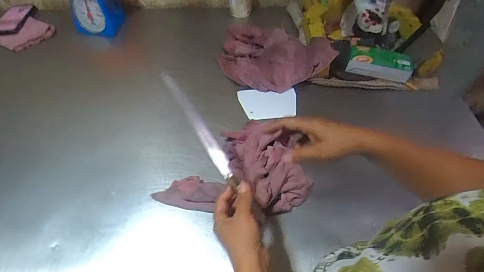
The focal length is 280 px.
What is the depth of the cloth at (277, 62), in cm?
75.9
